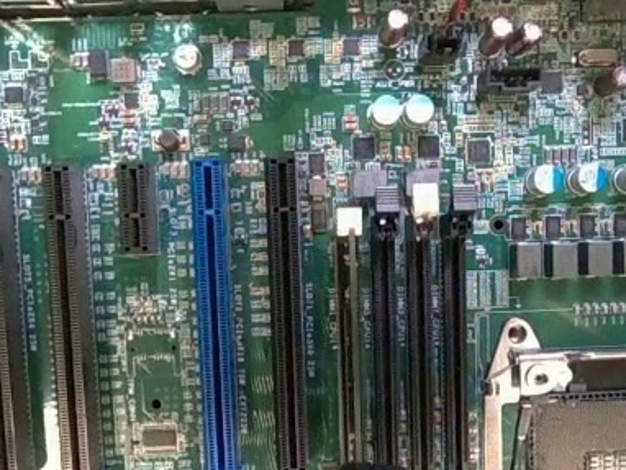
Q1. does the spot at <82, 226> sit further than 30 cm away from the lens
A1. no

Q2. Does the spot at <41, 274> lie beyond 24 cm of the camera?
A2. no

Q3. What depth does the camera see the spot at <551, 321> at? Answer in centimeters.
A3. 19 cm

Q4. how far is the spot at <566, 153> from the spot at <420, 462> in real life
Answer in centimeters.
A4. 10 cm

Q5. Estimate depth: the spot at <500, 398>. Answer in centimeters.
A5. 19 cm

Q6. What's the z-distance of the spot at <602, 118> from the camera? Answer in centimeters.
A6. 19 cm

